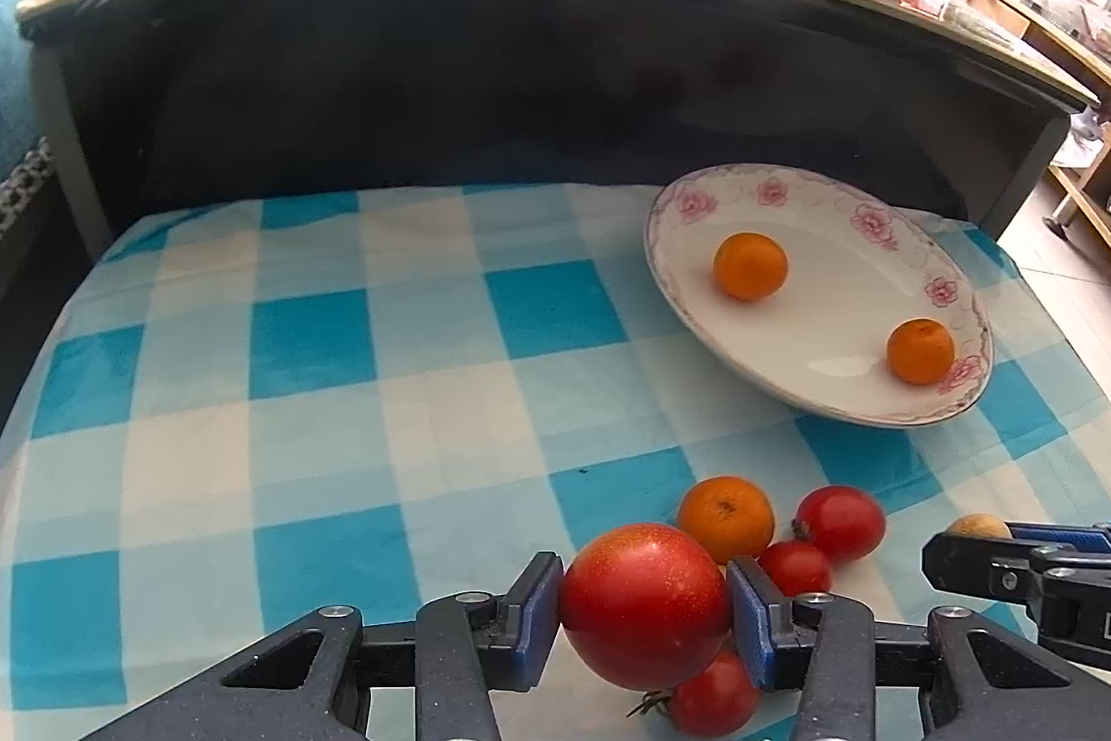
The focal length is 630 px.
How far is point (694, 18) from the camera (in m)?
0.259
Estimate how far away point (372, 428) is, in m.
0.223
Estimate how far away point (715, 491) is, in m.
0.211
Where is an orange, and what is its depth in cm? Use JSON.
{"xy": [727, 515], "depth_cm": 20.7}
